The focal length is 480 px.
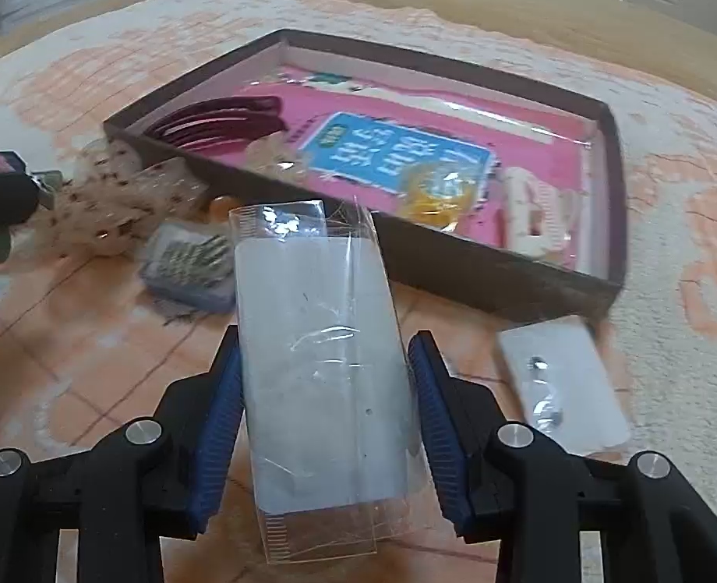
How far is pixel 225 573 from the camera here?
0.411 feet

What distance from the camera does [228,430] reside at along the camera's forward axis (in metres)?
0.091

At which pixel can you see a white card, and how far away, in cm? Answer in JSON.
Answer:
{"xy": [321, 359], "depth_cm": 11.1}

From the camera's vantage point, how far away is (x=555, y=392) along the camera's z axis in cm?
17.3

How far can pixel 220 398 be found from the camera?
0.091 metres

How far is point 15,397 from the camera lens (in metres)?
0.155

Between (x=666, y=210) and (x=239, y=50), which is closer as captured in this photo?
(x=666, y=210)

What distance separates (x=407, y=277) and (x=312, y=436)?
0.132 meters

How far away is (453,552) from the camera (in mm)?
135

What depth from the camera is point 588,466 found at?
7.7 centimetres

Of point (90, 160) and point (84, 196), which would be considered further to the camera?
point (90, 160)

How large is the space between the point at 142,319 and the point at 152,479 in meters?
0.139

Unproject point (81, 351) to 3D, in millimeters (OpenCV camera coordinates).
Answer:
(-116, 29, 177)

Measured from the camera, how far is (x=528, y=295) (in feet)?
0.666

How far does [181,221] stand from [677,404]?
243mm

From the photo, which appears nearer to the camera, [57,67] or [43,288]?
[43,288]

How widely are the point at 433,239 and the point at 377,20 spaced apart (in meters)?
0.476

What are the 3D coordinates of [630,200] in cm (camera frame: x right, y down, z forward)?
(19.2, -5.7, 29.2)
